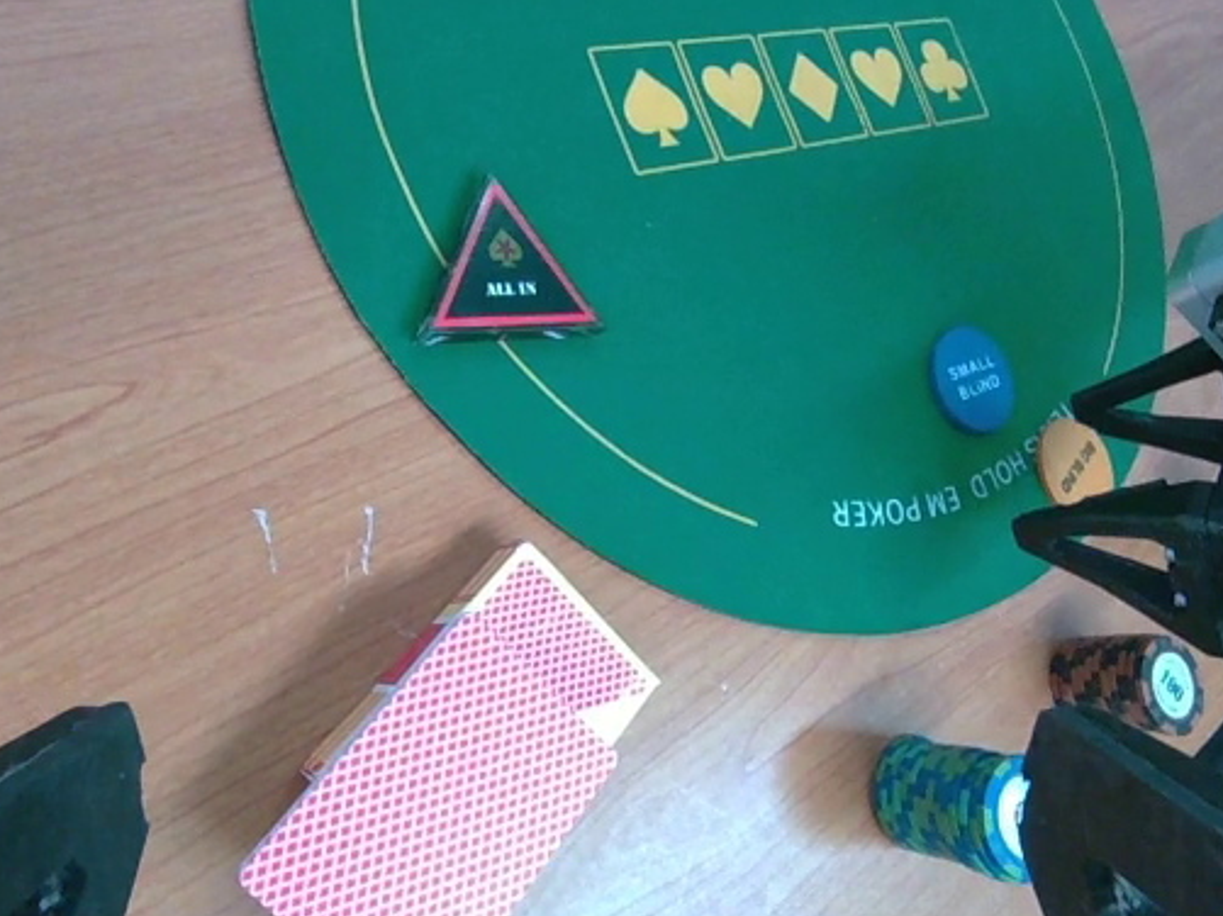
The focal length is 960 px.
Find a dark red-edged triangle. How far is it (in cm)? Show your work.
Pixel: (505, 286)
Edges: (456, 260), (597, 321)
Size in the image = √((597 - 456)² + (321 - 260)²) = 154 px
Physical size ≈ 5.4 cm
Distance from the camera = focal length × physical size / size in the image = 960 × 5.4 / 154 = 33.7 cm
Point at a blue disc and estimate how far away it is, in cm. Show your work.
Pixel: (970, 376)
Edges: (973, 327), (973, 432)
Size in the image = 432 - 327 = 105 px
Physical size ≈ 4.9 cm
Distance from the camera = focal length × physical size / size in the image = 960 × 4.9 / 105 = 44.8 cm
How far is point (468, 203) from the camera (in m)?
0.337
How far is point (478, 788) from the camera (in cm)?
26.1
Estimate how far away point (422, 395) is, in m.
0.313
